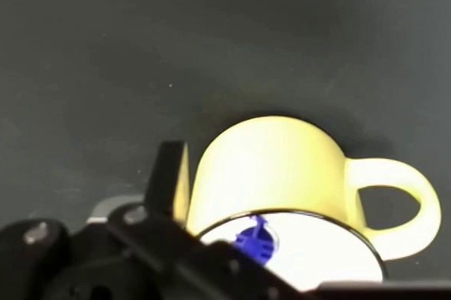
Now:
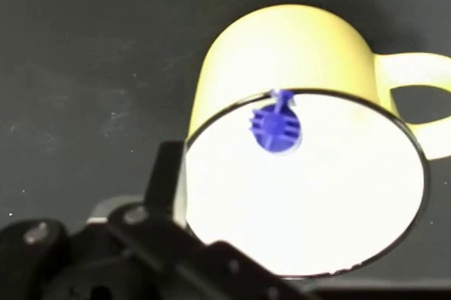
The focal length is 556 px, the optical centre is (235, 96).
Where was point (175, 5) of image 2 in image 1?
[175, 115]
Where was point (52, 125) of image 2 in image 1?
[65, 213]
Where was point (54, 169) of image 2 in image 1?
hidden
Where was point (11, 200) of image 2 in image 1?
hidden
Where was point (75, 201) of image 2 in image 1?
hidden
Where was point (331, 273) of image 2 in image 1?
out of view
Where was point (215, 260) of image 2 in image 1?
on the gripper
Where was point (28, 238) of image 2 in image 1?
on the gripper
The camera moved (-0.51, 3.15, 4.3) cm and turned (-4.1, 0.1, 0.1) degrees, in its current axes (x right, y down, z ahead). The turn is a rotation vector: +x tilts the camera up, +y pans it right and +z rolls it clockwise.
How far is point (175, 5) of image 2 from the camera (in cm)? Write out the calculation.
Same point in image 1: (175, 115)
Lens distortion: small
Without the rotation = (175, 115) rotated by (4.1, -0.1, -0.1) degrees = (174, 75)
Shift in y = 75 − 5 = 70 px
Pixels from centre = 75 − 96 = -21 px
Depth = (focal length × move down − pixels from centre × move ahead) ÷ shift = (556 × 3.15 − (-21) × 4.3) ÷ 70 = (1751.4 − (-90.3)) ÷ 70 = 1841.7 ÷ 70 = 26.3 cm
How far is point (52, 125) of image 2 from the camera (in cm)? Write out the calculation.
Same point in image 1: (65, 213)
Lens distortion: small
Without the rotation = (65, 213) rotated by (4.1, -0.1, -0.1) degrees = (66, 172)
Shift in y = 172 − 125 = 47 px
Pixels from centre = 172 − 96 = 76 px
Depth = (focal length × move down − pixels from centre × move ahead) ÷ shift = (556 × 3.15 − 76 × 4.3) ÷ 47 = (1751.4 − 326.8) ÷ 47 = 1424.6 ÷ 47 = 30.3 cm
